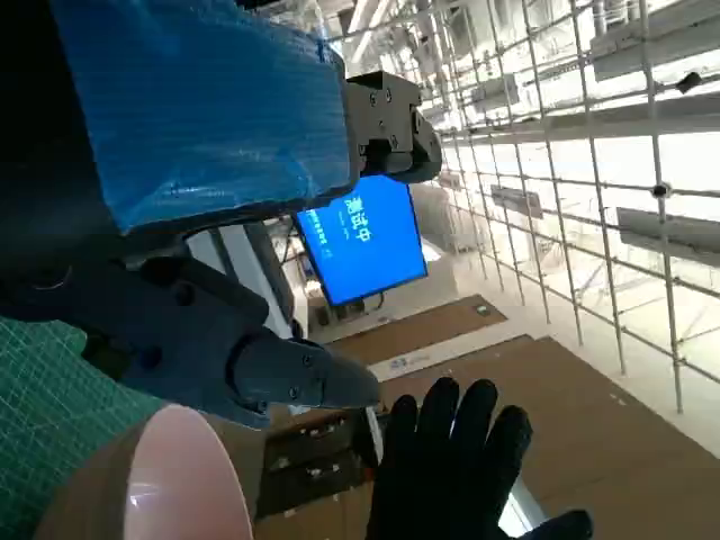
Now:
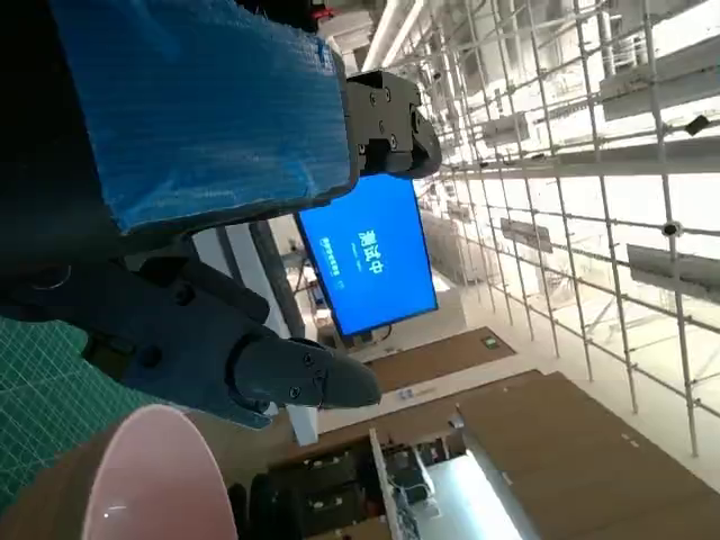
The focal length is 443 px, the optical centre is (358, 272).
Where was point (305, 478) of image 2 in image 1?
[302, 447]
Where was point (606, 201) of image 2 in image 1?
[597, 165]
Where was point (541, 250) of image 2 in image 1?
[532, 216]
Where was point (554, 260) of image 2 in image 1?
[544, 226]
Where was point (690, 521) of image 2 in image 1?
[673, 473]
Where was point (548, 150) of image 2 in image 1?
[538, 113]
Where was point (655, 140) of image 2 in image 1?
[646, 99]
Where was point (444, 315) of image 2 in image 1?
[436, 283]
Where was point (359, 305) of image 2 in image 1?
[348, 274]
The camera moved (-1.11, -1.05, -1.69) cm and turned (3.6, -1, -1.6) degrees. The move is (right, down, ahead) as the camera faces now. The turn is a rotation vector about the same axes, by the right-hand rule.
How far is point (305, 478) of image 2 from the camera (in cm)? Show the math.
Same point in image 1: (302, 447)
Lens distortion: small
Without the rotation = (302, 447) rotated by (-3.6, 1, 1.6) degrees = (303, 478)
Shift in x = 303 - 305 = -2 px, too small to triangulate
Depth: about 288.9 cm
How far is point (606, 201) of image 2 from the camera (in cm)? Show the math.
Same point in image 1: (597, 165)
Lens distortion: small
Without the rotation = (597, 165) rotated by (-3.6, 1, 1.6) degrees = (606, 200)
Shift in y = 200 - 201 = -1 px, too small to triangulate
Depth: about 324.8 cm
